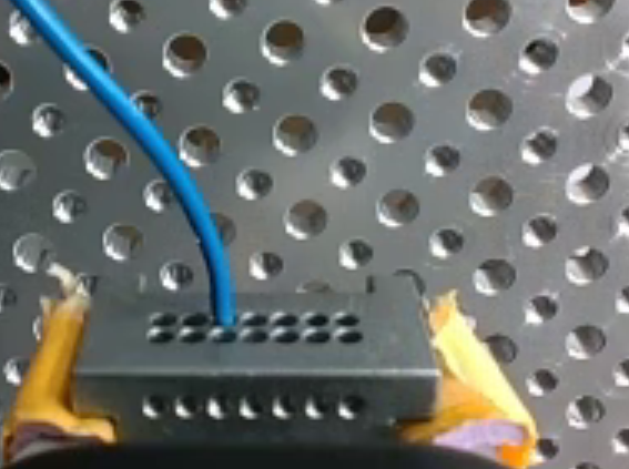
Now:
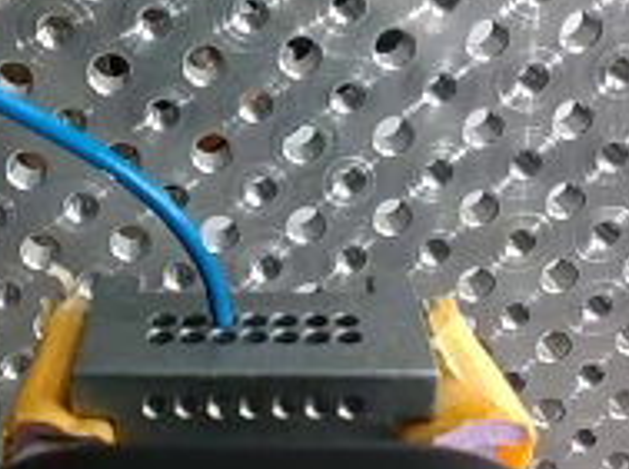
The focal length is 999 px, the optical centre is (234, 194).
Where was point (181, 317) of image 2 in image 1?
on the gripper
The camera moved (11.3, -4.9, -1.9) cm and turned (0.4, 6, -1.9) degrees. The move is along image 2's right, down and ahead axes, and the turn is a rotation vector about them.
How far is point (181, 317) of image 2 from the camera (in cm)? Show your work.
Same point in image 1: it moves with the camera, so can't triangulate
Estimated depth ≈ 12.2 cm
